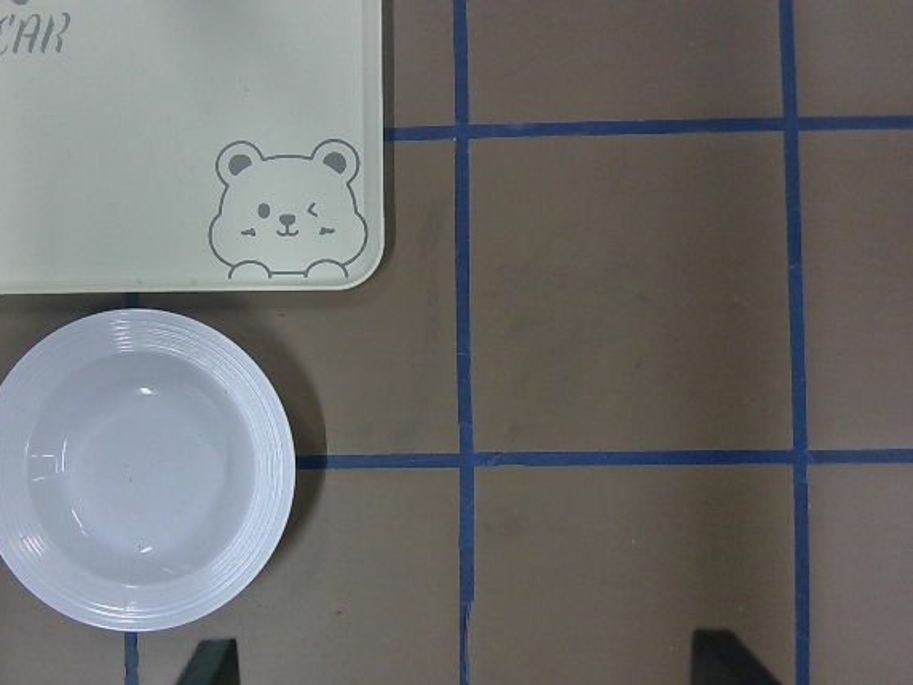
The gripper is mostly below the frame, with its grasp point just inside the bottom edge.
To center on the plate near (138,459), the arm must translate left.
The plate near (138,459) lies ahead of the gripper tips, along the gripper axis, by 38 cm.
